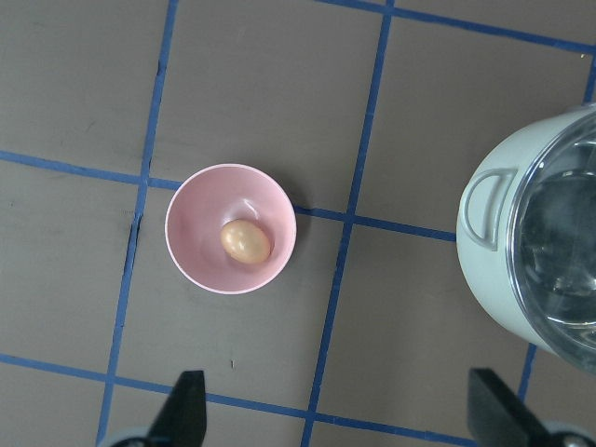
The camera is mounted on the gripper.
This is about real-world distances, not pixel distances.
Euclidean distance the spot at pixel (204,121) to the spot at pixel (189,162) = 5.0 cm
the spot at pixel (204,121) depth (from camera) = 49.2 cm
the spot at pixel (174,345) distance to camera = 50.6 cm
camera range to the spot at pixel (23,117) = 49.2 cm
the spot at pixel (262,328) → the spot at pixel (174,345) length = 10.5 cm
